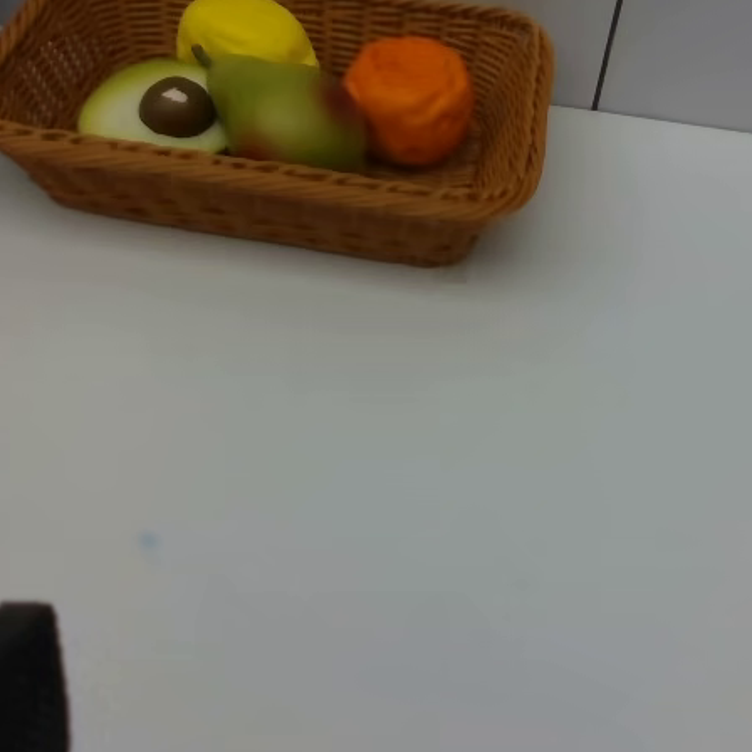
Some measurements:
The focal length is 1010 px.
How wide does the hand have to open to take the orange? Answer in cm. A rough figure will do. Spell it out. six centimetres
